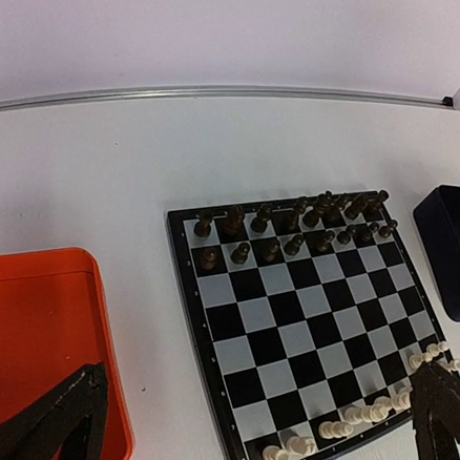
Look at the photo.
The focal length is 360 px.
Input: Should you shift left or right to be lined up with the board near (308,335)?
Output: Should be right.
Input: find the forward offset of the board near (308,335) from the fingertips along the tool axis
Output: 18cm.
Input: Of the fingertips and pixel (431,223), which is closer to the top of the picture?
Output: Pixel (431,223) is closer to the top edge than the fingertips.
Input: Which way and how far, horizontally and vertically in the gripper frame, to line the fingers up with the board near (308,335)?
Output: You'd move 5cm right and 17cm down.
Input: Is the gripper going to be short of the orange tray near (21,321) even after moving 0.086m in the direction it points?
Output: yes
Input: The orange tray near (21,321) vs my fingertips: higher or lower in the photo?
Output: In the photo, the orange tray near (21,321) appears higher than the fingertips.
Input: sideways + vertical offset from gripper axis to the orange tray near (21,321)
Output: It's 22cm left and 12cm down.
